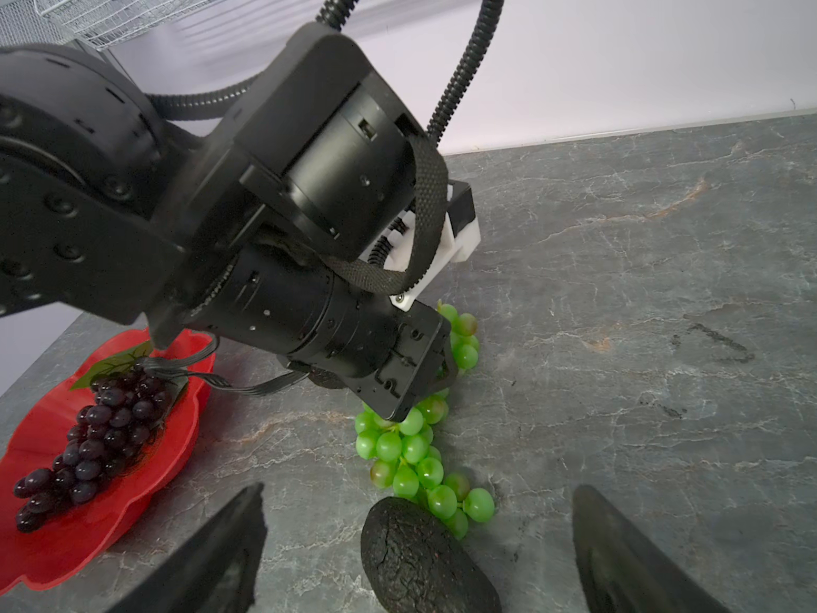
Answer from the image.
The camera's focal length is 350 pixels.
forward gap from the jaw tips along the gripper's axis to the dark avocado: 4.2 cm
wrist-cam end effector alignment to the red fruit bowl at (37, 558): left by 31.8 cm, down by 22.7 cm
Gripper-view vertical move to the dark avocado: down
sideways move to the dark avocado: right by 1.1 cm
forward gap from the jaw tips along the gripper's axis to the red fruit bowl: 11.8 cm
